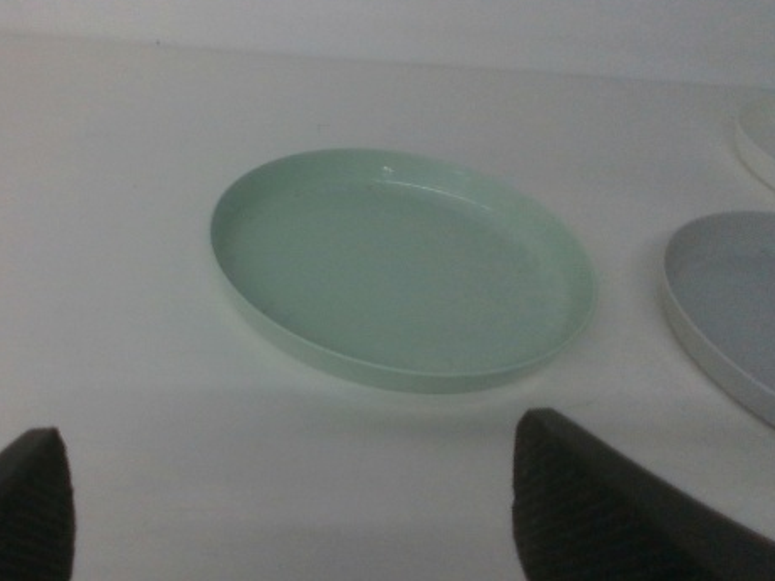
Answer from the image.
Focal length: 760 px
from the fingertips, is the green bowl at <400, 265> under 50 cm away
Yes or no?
Yes.
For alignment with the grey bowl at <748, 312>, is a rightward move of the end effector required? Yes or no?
Yes.
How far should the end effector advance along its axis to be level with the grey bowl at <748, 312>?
0.242 m or so.
